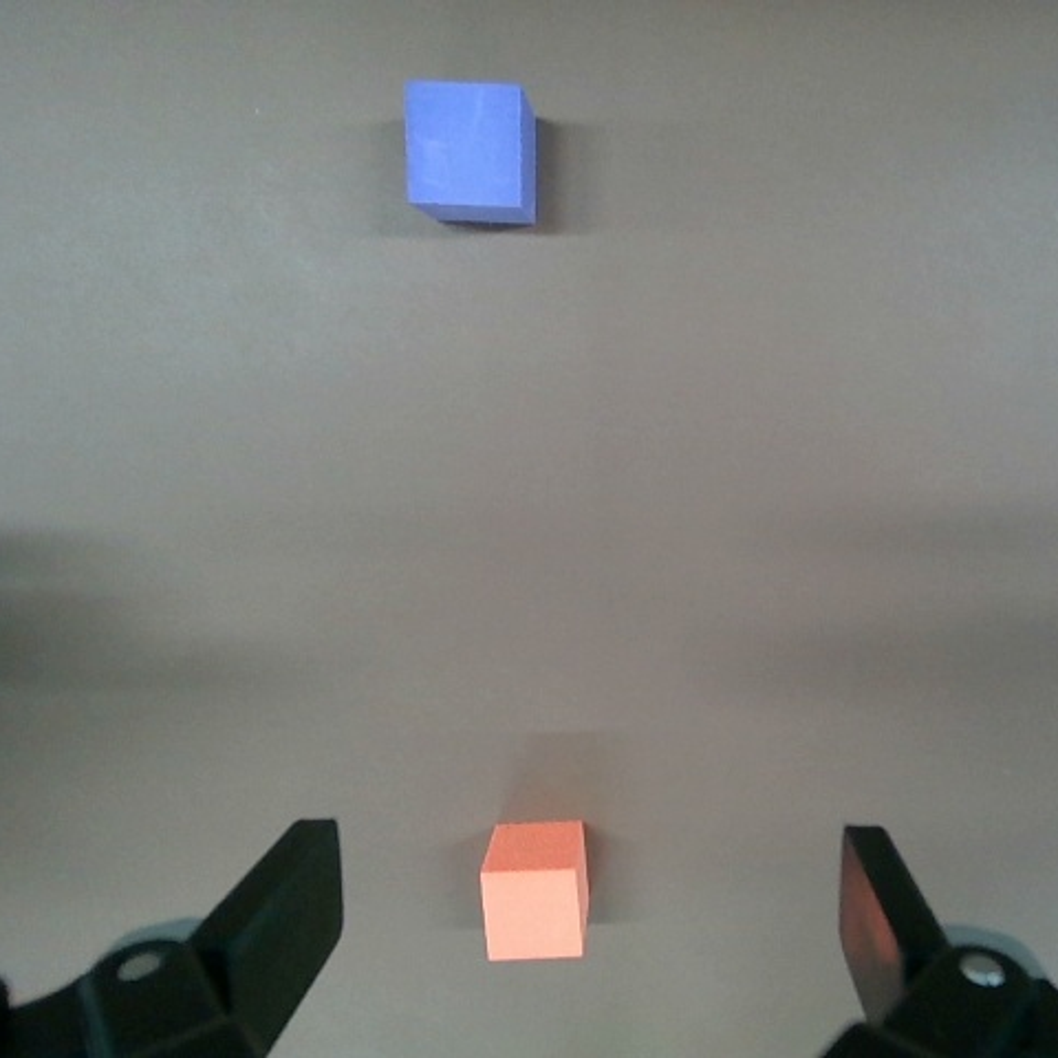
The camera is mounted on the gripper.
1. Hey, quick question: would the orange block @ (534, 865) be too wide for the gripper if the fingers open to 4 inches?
nope
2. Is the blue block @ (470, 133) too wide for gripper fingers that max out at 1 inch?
yep
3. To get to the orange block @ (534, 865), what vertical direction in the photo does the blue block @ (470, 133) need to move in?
down
